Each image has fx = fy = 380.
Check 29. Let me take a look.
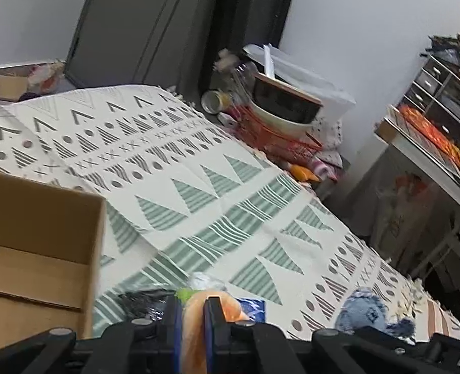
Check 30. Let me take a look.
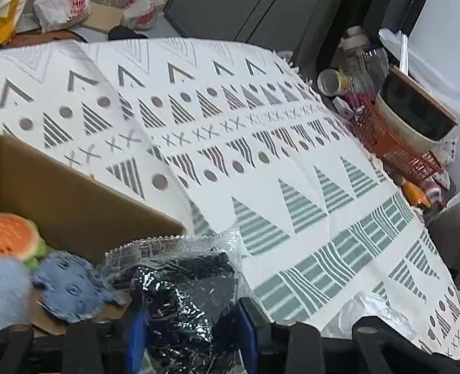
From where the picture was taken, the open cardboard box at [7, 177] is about 233 mm away.
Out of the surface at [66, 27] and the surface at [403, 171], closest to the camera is the surface at [403, 171].
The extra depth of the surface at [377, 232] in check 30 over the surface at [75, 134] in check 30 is 148 mm.
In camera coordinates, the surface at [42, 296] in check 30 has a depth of 227 mm.
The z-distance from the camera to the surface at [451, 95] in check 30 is 693 mm.
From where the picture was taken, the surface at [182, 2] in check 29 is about 1293 mm away.
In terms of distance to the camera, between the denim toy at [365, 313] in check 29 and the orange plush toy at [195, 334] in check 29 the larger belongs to the denim toy.
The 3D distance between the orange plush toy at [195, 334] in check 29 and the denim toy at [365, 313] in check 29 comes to 127 mm.
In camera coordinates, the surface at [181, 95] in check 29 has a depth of 919 mm.
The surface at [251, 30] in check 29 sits 897 mm from the camera.
